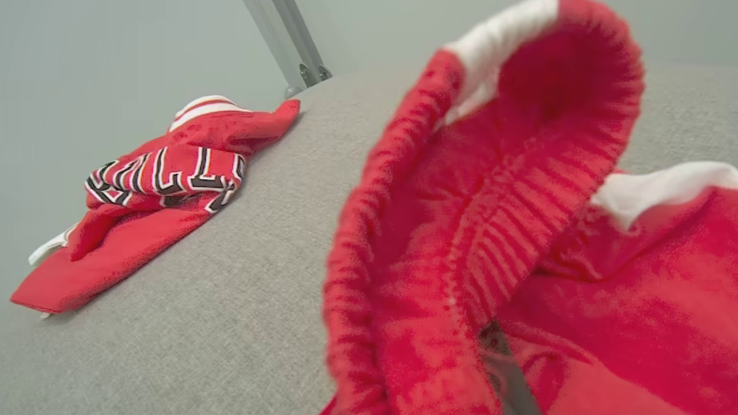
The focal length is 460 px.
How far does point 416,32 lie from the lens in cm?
83.1

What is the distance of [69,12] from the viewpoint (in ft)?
2.500

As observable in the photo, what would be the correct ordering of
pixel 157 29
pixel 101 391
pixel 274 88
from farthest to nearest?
pixel 274 88 → pixel 157 29 → pixel 101 391

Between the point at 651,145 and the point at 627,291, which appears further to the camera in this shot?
the point at 651,145

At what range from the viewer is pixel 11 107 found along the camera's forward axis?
2.422 feet

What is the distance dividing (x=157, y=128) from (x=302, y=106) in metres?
0.473

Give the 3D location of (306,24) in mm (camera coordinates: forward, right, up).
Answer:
(1021, -123, 375)

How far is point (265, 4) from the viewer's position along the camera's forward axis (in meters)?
0.957

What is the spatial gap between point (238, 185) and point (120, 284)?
107 mm

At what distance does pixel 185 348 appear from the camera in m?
0.249

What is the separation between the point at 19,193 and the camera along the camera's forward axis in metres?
0.758

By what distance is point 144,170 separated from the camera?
38.0 cm

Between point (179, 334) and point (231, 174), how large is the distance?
149mm

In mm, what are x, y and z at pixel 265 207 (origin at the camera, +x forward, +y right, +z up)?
(333, -70, -1)

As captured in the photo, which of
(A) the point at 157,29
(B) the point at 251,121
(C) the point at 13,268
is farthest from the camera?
(A) the point at 157,29

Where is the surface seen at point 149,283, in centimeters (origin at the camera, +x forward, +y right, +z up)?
(32.1, -14.4, -5.1)

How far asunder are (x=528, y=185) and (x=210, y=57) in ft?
2.960

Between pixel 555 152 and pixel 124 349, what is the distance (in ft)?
0.895

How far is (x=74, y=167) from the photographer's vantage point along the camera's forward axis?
79.9 centimetres

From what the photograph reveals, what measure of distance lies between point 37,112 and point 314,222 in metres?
0.675

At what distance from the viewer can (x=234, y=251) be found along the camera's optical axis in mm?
301

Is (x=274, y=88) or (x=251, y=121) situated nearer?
(x=251, y=121)

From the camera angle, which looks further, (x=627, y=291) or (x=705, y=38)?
(x=705, y=38)
